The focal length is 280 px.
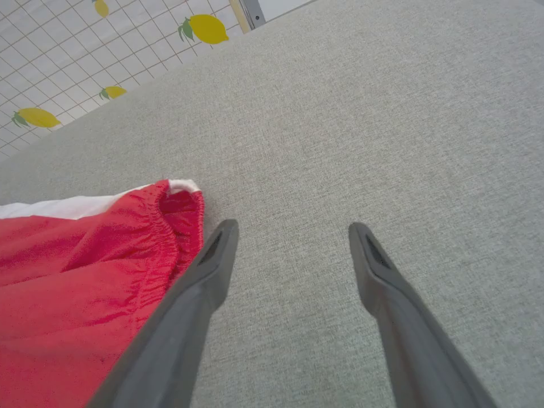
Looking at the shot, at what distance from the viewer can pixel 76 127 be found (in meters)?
0.361

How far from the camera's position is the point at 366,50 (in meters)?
0.242

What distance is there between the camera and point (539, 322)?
0.120 meters

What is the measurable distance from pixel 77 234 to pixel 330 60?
0.250 metres

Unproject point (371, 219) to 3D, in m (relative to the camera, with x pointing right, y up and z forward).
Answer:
(0.059, -0.009, 0.164)

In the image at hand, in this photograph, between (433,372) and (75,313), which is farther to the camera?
(75,313)

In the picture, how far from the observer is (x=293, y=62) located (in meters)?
0.265

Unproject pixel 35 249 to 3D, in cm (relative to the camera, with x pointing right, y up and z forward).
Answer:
(-18.1, -3.4, 21.6)

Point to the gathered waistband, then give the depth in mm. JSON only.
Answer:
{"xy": [164, 238], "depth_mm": 186}

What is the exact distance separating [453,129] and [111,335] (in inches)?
9.64

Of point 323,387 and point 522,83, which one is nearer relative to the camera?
point 323,387

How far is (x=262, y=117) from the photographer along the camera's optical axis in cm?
23.6

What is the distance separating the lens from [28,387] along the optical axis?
0.161m

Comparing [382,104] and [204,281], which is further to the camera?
[382,104]

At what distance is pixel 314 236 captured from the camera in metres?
0.169

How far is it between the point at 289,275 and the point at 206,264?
0.283ft

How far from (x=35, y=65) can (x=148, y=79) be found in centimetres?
27.6

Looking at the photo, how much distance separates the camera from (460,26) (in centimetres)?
22.5
